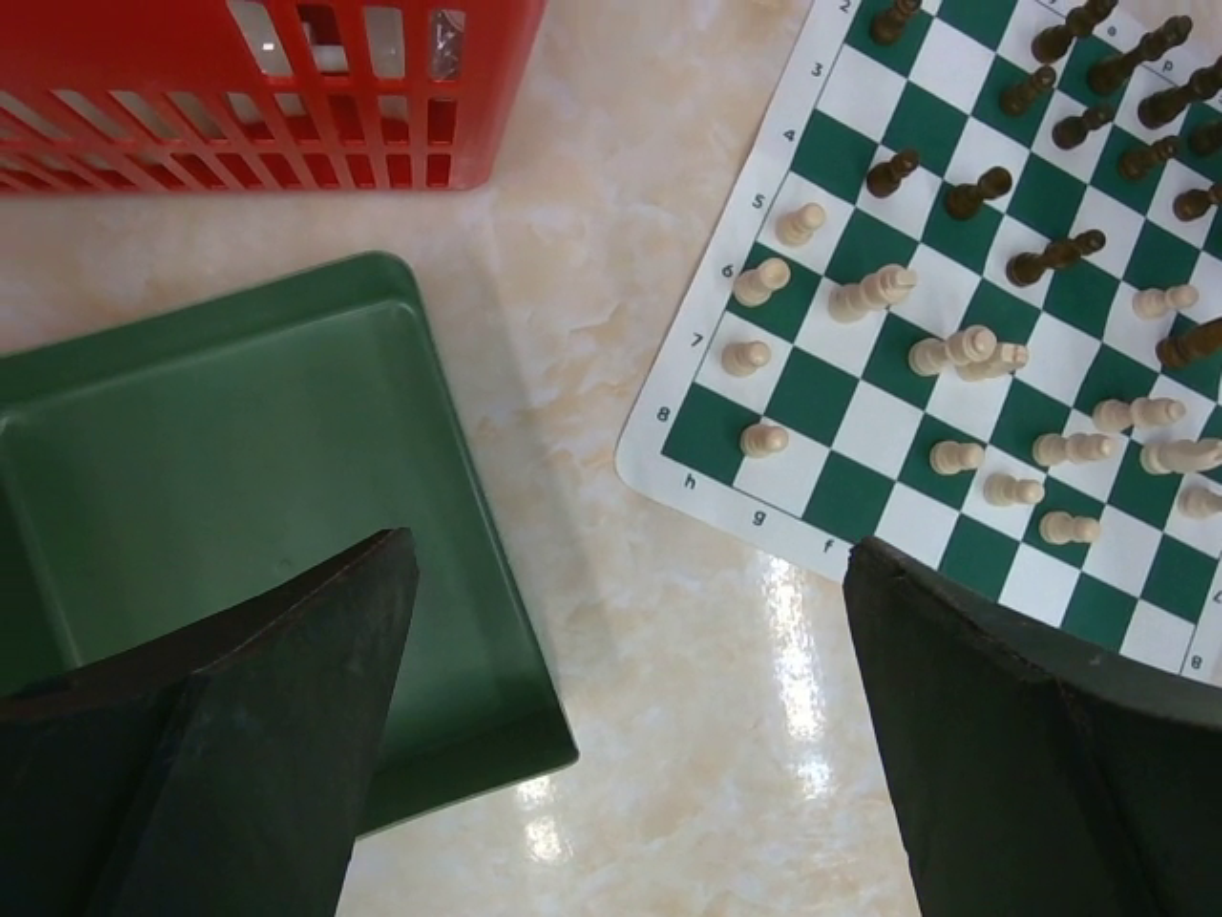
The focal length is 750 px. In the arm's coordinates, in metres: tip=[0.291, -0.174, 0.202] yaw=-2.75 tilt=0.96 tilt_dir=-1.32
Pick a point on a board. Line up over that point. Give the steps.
Board: at (810, 392)
Going straight down, the gripper lands at: (550, 535)
Error right in the image: about 0.123 m
Error up in the image: about 0.066 m
Image right, in the arm's axes = (cos(yaw), sin(yaw)) = (cos(-2.75), sin(-2.75)) = (-0.924, -0.382)
Image up, in the arm's axes = (-sin(yaw), cos(yaw)) = (0.382, -0.924)
Move = error right * image right + error up * image up = 0.123 * (-0.924, -0.382) + 0.066 * (0.382, -0.924) = (-0.088, -0.108) m
Target = tip + move = (0.291, -0.174) + (-0.088, -0.108) = (0.203, -0.282) m
Length of the move = sqrt((-0.088)^2 + (-0.108)^2) = 0.139 m
Lined up before moving (within 0.02 m)? 0.139 >= 0.02, so no
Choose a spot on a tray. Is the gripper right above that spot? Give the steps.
Tray: at (230, 459)
Going straight down, the gripper lands at: (550, 535)
Error right in the image: about -0.134 m
Error up in the image: about 0.034 m
Image right, in the arm's axes = (cos(yaw), sin(yaw)) = (cos(-2.75), sin(-2.75)) = (-0.924, -0.382)
Image up, in the arm's axes = (-sin(yaw), cos(yaw)) = (0.382, -0.924)
Move = error right * image right + error up * image up = -0.134 * (-0.924, -0.382) + 0.034 * (0.382, -0.924) = (0.137, 0.020) m
Target = tip + move = (0.291, -0.174) + (0.137, 0.020) = (0.428, -0.154) m
Length of the move = sqrt(0.137^2 + 0.020^2) = 0.138 m
Lined up (within 0.02 m)? 0.138 >= 0.02, so no
